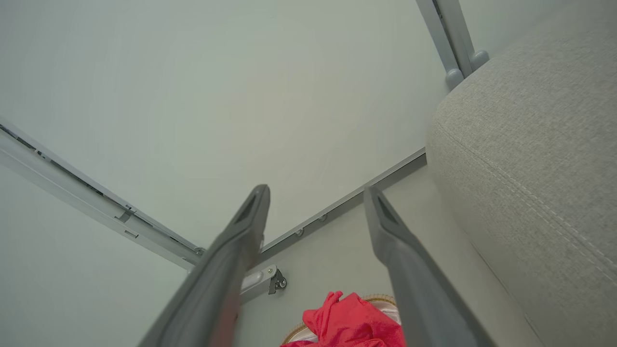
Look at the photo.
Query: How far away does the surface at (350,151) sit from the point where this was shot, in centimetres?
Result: About 68.8 cm from the camera.
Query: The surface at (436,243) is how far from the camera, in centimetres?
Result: It's about 56.0 cm away.
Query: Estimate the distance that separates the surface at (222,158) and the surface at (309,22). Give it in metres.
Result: It comes to 0.414 m.
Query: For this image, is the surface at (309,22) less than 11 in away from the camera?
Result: No
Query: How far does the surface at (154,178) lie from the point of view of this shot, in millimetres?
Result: About 698 mm.
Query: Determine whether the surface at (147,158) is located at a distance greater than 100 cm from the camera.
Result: No
